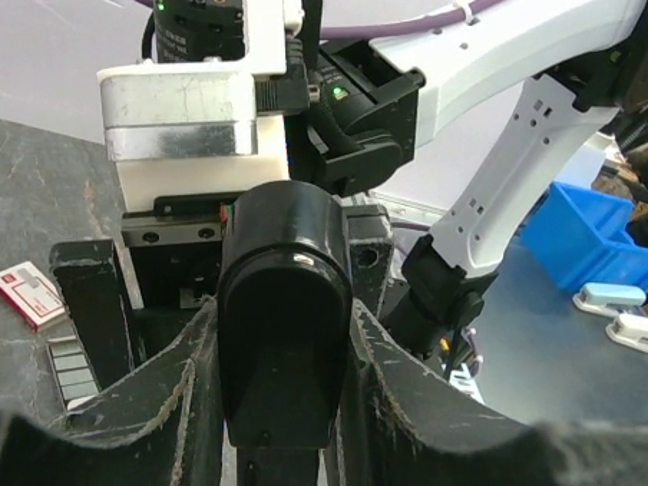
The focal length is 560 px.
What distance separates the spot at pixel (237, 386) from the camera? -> In this image, the depth of the spot at pixel (237, 386) is roughly 11.9 cm.
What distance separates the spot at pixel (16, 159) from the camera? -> In this image, the depth of the spot at pixel (16, 159) is roughly 62.1 cm.
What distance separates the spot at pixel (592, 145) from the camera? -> In this image, the depth of the spot at pixel (592, 145) is roughly 95.6 cm.
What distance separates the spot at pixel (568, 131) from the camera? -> In this image, the depth of the spot at pixel (568, 131) is roughly 45.2 cm.
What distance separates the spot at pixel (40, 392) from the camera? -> In this image, the depth of the spot at pixel (40, 392) is roughly 43.7 cm.
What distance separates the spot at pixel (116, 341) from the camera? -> In this image, the depth of the spot at pixel (116, 341) is roughly 19.6 cm.
